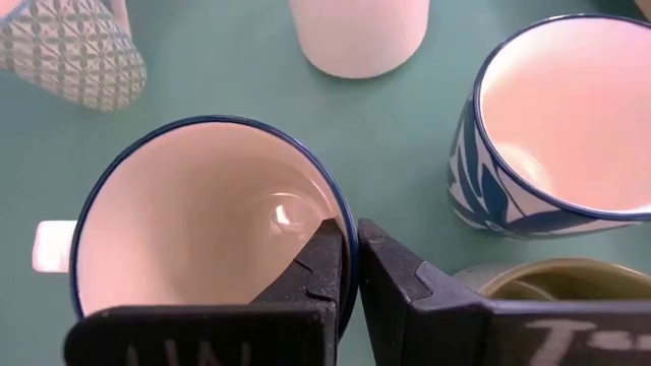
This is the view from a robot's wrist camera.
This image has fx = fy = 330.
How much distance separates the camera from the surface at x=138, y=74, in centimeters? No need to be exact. 29 centimeters
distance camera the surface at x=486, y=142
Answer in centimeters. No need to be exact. 11 centimeters
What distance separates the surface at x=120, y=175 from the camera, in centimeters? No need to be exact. 10 centimeters
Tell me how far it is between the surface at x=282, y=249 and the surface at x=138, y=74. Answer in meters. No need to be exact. 0.24 meters
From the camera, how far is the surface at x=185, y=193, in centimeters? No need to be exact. 12 centimeters
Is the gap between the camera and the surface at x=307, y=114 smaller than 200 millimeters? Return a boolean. false
